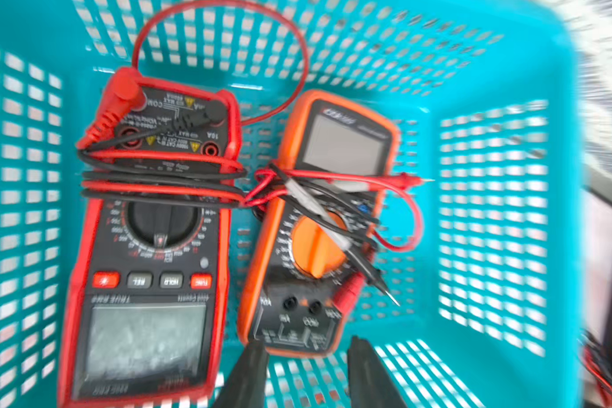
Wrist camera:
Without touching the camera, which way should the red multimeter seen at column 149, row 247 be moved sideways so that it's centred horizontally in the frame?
right
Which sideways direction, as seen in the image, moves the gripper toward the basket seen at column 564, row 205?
right
